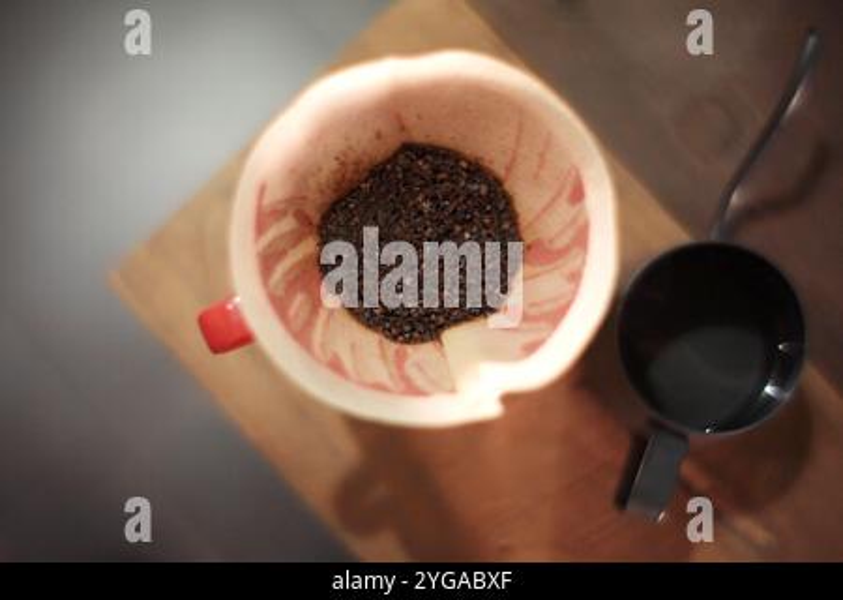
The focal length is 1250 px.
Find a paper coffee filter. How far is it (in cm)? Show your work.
Pixel: (368, 139)
Opposite edges: (236, 285), (604, 169)
Size in the image = √((604 - 236)² + (285 - 169)²) = 386 px
Real size ≈ 12.3 cm
Distance = focal length · real size / size in the image = 1250 · 12.3 / 386 = 39.8 cm
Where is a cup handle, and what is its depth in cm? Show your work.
Pixel: (656, 473)
Opposite edges: (641, 512), (671, 432)
Size in the image = √((671 - 641)² + (512 - 432)²) = 85 px
Real size ≈ 3.0 cm
Distance = focal length · real size / size in the image = 1250 · 3.0 / 85 = 44.1 cm
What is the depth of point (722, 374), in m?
0.45
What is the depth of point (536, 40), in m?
0.49
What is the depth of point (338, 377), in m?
0.39
